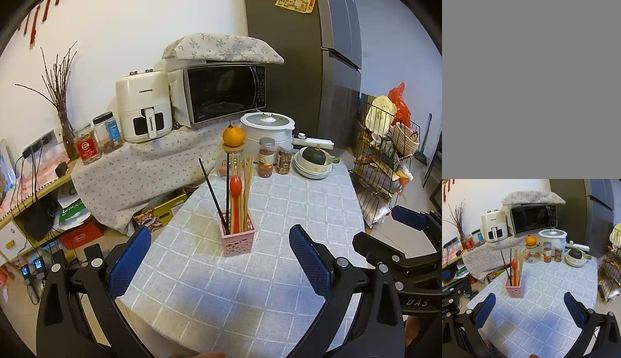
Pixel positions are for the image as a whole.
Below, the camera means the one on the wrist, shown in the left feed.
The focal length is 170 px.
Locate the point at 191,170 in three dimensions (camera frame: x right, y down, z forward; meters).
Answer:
(-0.139, -0.044, 0.819)

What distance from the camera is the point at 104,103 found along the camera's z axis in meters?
0.66

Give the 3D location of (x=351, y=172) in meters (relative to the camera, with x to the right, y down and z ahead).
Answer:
(0.691, -0.037, 0.709)

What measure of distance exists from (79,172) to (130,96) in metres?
0.37

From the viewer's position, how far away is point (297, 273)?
34.0 centimetres

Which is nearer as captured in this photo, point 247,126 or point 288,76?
point 247,126

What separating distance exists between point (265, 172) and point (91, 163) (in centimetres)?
70.6

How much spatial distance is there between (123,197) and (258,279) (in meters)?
0.63

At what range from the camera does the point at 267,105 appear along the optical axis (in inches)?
40.97

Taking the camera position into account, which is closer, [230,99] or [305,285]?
[305,285]

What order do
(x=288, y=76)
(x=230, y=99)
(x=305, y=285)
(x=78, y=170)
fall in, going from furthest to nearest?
(x=288, y=76) > (x=230, y=99) > (x=78, y=170) > (x=305, y=285)

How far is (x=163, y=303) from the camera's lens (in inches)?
11.76

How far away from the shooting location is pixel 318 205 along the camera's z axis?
51.1cm

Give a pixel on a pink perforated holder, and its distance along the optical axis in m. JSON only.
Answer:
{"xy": [237, 239], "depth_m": 0.360}

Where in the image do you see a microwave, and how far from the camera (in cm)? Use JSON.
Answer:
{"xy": [221, 93], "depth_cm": 68.5}

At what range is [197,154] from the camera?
0.82m

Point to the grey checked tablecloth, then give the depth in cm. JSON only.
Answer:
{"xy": [276, 220], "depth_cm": 48.6}

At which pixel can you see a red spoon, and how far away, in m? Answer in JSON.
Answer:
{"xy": [235, 187], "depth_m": 0.367}

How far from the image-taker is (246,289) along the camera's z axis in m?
0.33

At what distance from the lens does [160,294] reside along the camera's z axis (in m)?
0.32

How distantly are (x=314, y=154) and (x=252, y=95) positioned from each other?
43.5cm
